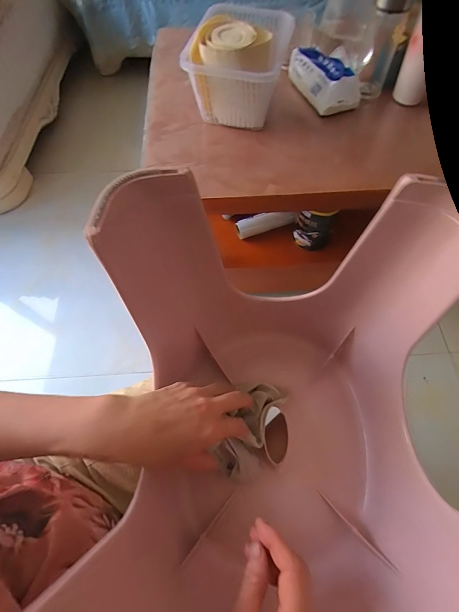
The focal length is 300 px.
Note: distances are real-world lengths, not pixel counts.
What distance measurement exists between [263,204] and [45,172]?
1108 millimetres

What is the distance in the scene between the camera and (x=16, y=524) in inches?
11.73

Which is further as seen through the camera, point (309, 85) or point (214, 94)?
point (309, 85)

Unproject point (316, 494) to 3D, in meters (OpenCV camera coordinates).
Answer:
(0.107, 0.228, 0.354)

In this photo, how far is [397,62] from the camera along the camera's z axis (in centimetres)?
59.6

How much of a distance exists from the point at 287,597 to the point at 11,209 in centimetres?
132.4

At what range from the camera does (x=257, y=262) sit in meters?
0.790

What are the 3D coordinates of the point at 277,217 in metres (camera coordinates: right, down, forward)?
(0.133, -0.233, 0.784)

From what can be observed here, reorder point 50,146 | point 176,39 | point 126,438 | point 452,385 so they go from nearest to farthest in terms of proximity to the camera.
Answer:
1. point 126,438
2. point 176,39
3. point 452,385
4. point 50,146

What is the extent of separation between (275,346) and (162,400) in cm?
21.4

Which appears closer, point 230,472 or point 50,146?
point 230,472

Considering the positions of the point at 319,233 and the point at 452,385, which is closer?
the point at 319,233

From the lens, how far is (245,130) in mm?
607

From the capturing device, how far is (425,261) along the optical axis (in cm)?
26.5

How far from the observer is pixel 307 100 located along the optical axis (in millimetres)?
632

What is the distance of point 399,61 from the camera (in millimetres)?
595

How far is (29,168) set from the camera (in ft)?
3.837

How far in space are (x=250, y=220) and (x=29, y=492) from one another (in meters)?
0.677

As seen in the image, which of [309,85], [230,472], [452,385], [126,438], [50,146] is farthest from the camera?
[50,146]

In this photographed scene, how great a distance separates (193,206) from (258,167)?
0.348m

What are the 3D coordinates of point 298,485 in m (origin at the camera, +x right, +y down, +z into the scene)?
(0.087, 0.221, 0.362)

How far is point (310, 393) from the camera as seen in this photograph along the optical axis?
16.17 inches

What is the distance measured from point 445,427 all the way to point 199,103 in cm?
105.5
